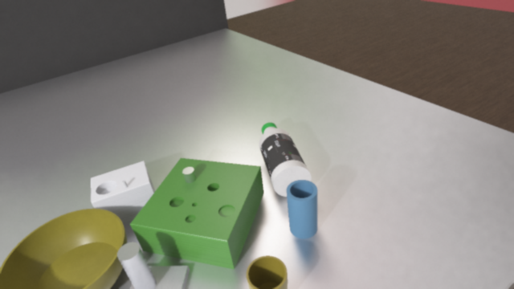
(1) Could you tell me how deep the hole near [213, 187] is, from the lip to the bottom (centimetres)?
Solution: 1.1 cm
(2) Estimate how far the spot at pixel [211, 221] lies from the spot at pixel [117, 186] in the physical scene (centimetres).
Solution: 16.7 cm
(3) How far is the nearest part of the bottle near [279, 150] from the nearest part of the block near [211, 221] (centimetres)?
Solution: 1.2 cm
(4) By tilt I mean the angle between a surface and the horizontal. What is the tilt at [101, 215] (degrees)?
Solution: 82 deg
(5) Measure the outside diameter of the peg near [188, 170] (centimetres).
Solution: 1.7 cm
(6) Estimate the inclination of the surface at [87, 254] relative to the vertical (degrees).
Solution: 90 deg
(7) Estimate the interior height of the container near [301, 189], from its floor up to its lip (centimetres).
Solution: 6.9 cm
